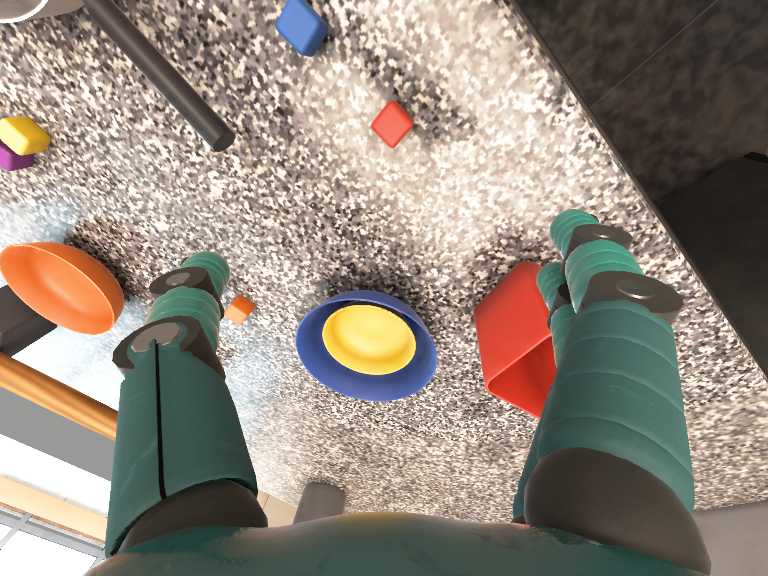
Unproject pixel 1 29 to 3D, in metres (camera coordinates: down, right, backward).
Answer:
(-0.246, -0.363, -0.286)

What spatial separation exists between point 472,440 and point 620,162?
0.48 meters

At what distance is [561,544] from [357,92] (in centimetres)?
31.9

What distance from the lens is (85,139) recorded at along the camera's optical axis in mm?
335

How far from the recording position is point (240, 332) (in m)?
0.48

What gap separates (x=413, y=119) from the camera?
279 mm

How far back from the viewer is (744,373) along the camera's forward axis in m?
0.38

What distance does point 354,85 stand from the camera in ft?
0.89

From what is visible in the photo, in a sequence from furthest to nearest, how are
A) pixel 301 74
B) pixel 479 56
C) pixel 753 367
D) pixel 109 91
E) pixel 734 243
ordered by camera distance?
pixel 734 243, pixel 753 367, pixel 109 91, pixel 301 74, pixel 479 56

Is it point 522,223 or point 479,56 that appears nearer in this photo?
point 479,56

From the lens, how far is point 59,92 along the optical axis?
0.31m

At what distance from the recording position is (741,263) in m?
0.78

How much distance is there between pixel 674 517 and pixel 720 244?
1234mm

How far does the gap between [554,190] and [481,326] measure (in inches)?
6.19

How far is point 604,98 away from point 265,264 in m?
1.17

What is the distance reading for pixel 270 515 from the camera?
4.574 ft

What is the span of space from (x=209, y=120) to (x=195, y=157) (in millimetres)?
121

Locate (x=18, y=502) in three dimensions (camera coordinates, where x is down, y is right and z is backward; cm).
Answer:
(66.0, -112.5, -92.7)

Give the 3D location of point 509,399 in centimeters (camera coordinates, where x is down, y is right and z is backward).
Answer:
(11.1, 12.5, -29.9)

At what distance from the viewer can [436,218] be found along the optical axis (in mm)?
328

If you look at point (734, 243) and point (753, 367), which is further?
point (734, 243)

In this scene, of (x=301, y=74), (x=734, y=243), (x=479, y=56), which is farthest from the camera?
(x=734, y=243)
